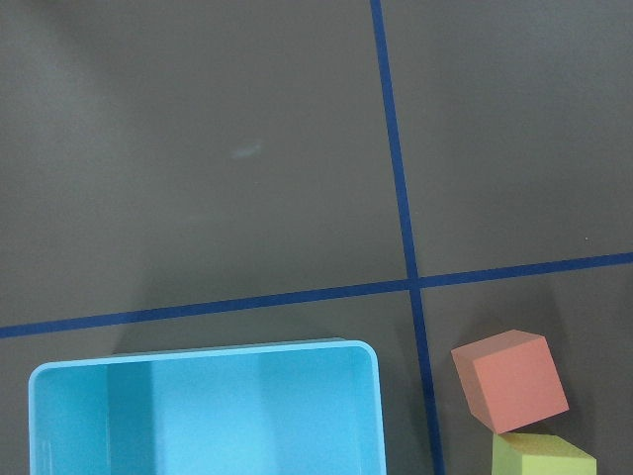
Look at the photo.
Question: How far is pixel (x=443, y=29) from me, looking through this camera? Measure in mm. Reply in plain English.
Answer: The depth is 452 millimeters.

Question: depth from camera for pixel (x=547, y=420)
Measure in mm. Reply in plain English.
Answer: Depth: 419 millimeters.

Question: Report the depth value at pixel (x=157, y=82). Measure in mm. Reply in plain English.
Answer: The camera is 441 millimeters from pixel (x=157, y=82).

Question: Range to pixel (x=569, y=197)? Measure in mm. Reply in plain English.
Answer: 439 millimeters.

